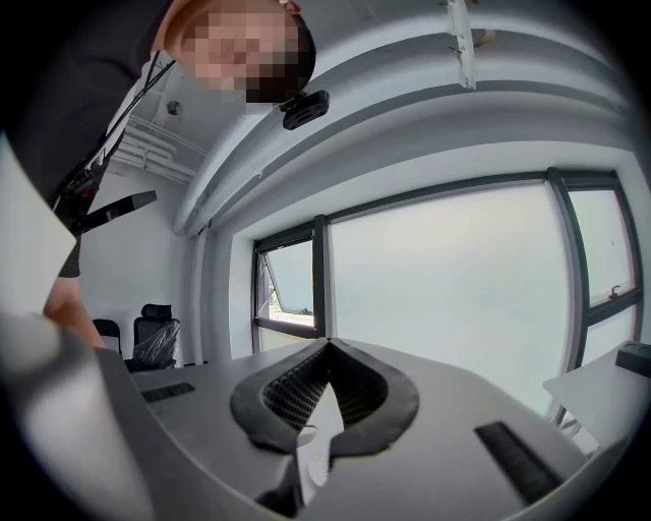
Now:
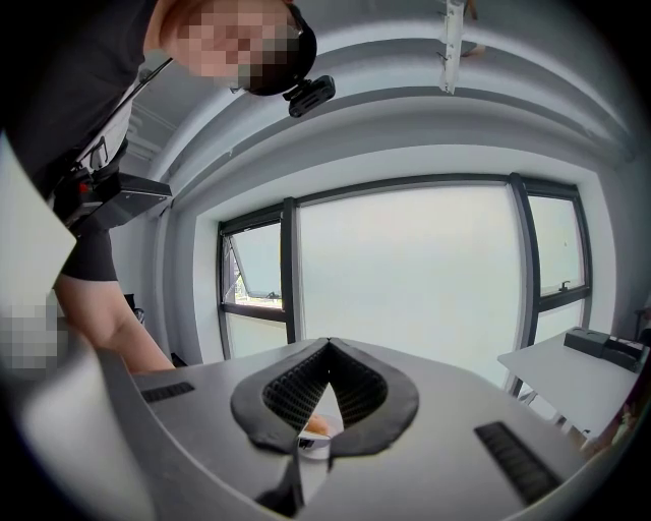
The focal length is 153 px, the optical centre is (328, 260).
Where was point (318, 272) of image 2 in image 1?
[351, 289]
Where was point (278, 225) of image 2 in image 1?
[310, 242]
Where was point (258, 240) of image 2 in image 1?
[292, 257]
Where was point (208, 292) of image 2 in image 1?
[242, 307]
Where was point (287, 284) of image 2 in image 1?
[319, 300]
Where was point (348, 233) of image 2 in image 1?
[381, 248]
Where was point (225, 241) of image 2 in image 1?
[260, 258]
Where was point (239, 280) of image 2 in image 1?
[273, 295]
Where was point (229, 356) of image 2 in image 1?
hidden
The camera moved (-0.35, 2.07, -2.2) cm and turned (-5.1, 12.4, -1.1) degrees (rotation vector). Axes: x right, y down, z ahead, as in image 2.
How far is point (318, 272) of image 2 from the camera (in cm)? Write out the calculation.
Same point in image 1: (351, 289)
Lens distortion: small
Corrected for the turn = (351, 289) rotated by (5.1, -12.4, 1.1) degrees = (317, 275)
Disparity in y = 275 - 272 = 3 px, too small to triangulate
Depth: about 106.8 cm
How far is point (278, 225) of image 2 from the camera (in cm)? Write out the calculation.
Same point in image 1: (310, 242)
Lens distortion: small
Corrected for the turn = (310, 242) rotated by (5.1, -12.4, 1.1) degrees = (275, 226)
Disparity in x = 275 - 278 = -3 px, too small to triangulate
Depth: about 120.8 cm
